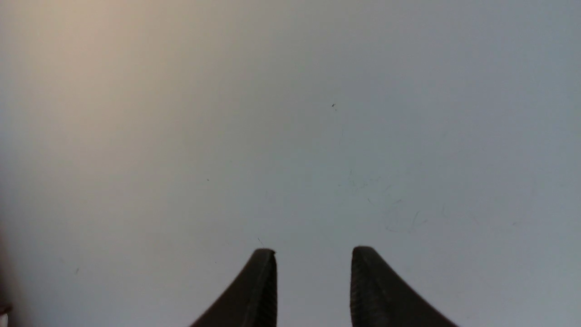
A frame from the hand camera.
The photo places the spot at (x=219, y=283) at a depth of 756 mm.
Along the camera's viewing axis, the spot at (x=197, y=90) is 696 mm out.
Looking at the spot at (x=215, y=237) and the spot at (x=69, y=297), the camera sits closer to the spot at (x=215, y=237).
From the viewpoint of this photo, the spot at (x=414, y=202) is 580 mm away.
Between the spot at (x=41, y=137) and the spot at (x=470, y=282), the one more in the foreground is the spot at (x=470, y=282).
